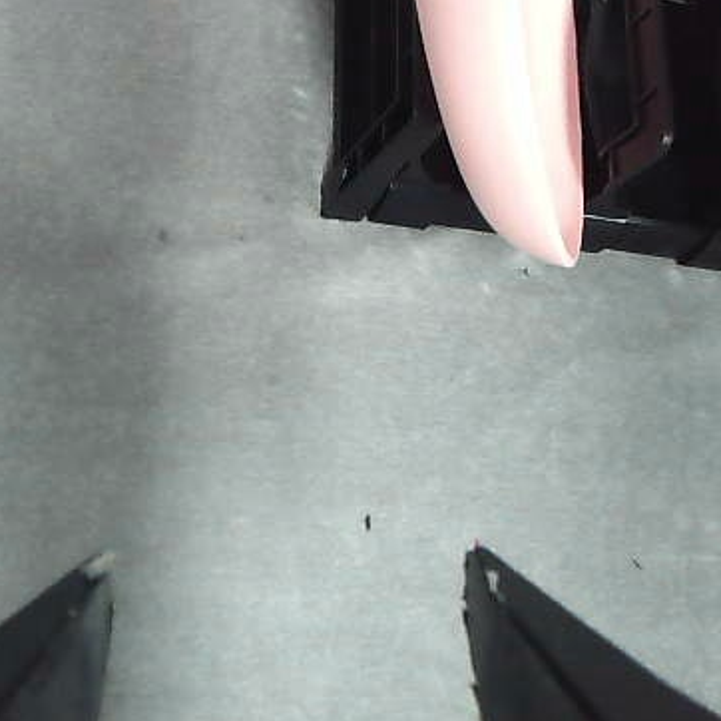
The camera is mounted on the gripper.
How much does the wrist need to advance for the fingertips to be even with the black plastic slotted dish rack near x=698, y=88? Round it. 11 in
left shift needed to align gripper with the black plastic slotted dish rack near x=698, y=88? no
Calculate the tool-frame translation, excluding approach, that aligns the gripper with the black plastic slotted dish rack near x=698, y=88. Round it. right: 7 in, up: 2 in
